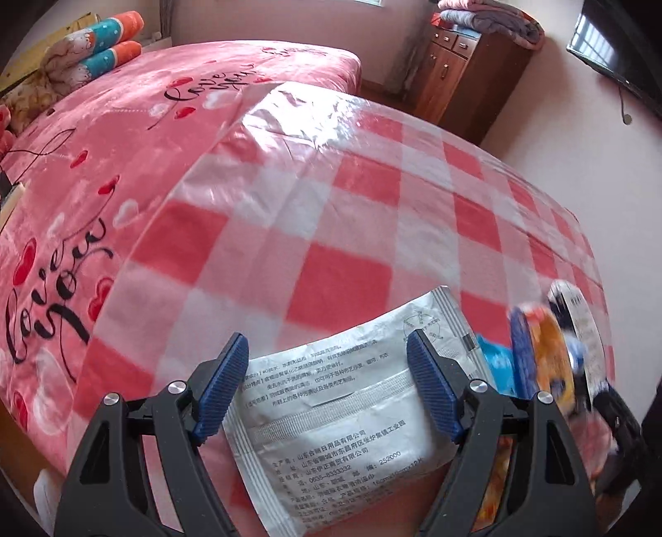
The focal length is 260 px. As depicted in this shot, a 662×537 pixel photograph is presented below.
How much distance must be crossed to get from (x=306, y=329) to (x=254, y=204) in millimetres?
94

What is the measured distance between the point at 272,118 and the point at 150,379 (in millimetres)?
256

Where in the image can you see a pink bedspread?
[83,174]

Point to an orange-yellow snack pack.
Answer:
[550,355]

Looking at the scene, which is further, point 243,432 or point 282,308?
point 282,308

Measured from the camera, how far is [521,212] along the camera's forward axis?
0.814 ft

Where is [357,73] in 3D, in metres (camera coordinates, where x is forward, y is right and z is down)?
(0.915, 0.139, -0.921)

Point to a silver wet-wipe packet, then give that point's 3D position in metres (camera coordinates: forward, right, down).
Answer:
(343, 417), at (0.106, 0.007, 0.070)

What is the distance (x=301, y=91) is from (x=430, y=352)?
33.4cm

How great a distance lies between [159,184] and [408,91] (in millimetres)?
2215

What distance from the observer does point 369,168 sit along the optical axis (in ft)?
0.701

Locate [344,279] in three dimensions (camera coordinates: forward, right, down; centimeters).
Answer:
(15.6, 1.0, 0.5)

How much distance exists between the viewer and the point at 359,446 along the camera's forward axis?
0.096 metres

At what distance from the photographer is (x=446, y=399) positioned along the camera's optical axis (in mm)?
72

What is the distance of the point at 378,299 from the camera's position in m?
0.153

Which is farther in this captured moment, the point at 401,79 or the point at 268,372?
the point at 401,79

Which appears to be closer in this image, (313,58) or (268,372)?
(268,372)

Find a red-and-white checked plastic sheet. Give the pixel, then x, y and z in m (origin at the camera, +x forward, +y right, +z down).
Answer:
(343,231), at (0.173, 0.011, -0.027)

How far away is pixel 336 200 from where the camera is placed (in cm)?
18.6

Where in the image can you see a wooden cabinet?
(467, 70)

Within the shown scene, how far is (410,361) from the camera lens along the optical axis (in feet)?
0.376

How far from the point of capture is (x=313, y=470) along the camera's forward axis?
0.089 meters

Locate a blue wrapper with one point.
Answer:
(496, 364)
